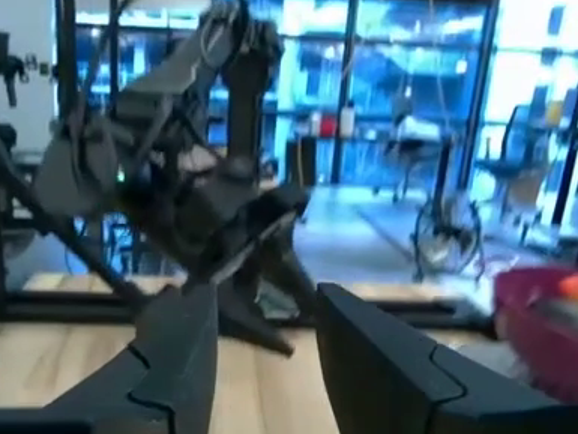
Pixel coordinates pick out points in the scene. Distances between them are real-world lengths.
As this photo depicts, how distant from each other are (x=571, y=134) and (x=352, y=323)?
187.09 inches

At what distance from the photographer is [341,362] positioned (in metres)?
0.090

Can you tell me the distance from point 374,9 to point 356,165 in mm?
1349

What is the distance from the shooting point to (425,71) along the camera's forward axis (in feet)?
14.749

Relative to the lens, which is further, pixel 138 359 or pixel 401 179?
pixel 401 179

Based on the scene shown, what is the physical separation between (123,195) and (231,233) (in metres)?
0.088

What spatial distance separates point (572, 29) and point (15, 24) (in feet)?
14.304

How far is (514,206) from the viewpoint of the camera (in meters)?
4.435

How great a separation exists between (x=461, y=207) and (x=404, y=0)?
1.925m

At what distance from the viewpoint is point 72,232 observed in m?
0.633

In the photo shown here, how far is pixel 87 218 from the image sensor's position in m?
0.320

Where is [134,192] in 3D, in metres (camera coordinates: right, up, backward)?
(-0.115, 0.018, -0.351)

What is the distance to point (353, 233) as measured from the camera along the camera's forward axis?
396.0 cm

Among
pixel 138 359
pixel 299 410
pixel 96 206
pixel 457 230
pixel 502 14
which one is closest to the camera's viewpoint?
pixel 138 359

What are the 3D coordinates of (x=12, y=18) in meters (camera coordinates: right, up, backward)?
(-1.267, 0.913, -2.110)

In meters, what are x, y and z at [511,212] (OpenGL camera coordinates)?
(1.880, 0.034, -4.427)

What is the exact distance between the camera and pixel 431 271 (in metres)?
3.328

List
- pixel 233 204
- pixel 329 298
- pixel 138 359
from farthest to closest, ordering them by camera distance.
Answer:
pixel 233 204
pixel 329 298
pixel 138 359

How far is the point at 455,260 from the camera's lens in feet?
10.864

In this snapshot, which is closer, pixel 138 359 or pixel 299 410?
pixel 138 359

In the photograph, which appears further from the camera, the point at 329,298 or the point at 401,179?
the point at 401,179

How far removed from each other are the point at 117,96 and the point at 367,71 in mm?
4316

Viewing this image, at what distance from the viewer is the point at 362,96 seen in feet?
14.802
